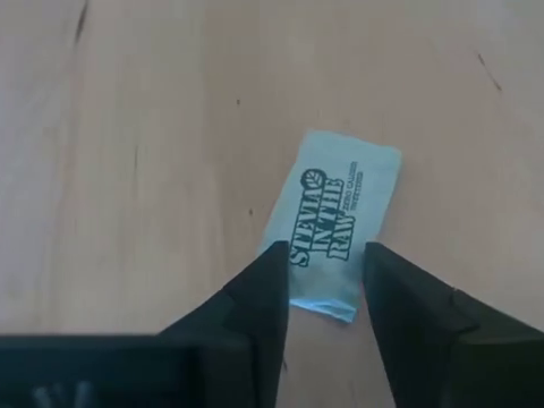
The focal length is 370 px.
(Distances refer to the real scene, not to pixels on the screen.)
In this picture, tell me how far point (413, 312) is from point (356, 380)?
1.37 inches

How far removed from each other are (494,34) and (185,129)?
139 millimetres

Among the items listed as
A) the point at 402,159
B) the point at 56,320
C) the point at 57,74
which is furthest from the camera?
the point at 57,74

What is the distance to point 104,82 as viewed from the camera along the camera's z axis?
0.485ft

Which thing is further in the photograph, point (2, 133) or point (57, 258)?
point (2, 133)

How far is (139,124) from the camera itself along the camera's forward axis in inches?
5.44

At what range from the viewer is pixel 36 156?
13.3cm

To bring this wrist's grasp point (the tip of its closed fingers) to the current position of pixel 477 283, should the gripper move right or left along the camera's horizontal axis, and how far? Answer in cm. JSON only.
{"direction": "right", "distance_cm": 4.5}

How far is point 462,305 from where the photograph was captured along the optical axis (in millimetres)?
66

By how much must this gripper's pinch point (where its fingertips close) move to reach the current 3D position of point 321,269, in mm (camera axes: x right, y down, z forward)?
(-3, 1, 1)

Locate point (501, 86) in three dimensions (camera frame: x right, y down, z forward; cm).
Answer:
(9.3, -4.7, 14.1)

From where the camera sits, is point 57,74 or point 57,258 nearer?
point 57,258

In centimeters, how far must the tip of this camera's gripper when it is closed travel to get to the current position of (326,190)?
2.6

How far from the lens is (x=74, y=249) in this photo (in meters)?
0.117

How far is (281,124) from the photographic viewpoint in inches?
5.36

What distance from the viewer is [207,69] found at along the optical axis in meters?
0.149

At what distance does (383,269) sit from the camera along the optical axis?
0.091 meters

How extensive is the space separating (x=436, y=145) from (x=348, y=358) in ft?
0.264

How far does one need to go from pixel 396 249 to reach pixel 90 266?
0.094 m

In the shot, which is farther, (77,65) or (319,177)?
(77,65)

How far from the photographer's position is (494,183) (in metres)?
0.122

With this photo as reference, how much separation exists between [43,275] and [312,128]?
0.324 ft

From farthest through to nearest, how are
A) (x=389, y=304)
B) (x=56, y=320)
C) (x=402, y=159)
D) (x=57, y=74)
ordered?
(x=57, y=74), (x=402, y=159), (x=56, y=320), (x=389, y=304)

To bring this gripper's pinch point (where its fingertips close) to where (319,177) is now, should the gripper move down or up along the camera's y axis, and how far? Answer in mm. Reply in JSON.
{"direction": "up", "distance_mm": 27}

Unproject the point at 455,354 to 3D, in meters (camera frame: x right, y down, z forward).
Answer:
(0.030, 0.025, 0.058)

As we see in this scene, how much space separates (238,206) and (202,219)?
1.2 cm

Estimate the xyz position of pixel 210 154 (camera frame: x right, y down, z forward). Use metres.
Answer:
(-0.021, -0.017, 0.131)
